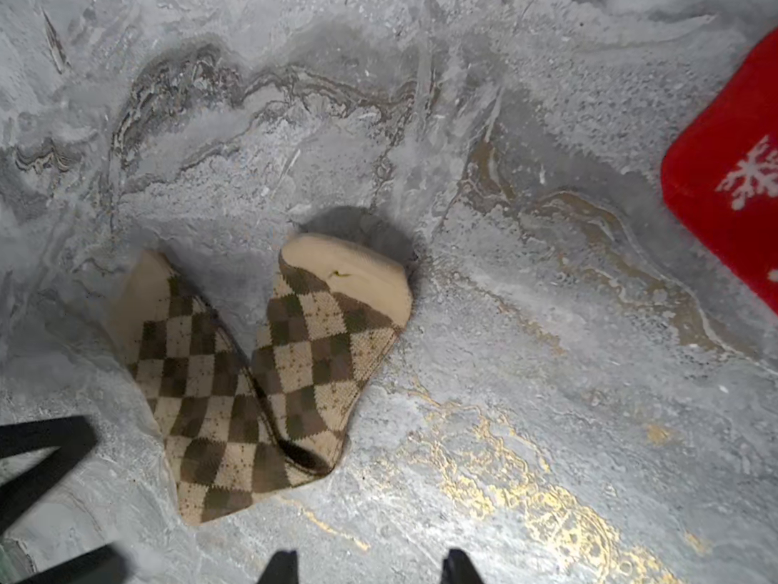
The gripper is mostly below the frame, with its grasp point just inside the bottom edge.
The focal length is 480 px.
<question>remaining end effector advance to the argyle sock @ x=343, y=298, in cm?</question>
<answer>15.8</answer>
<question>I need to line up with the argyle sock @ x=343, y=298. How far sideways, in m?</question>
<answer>left by 0.018</answer>
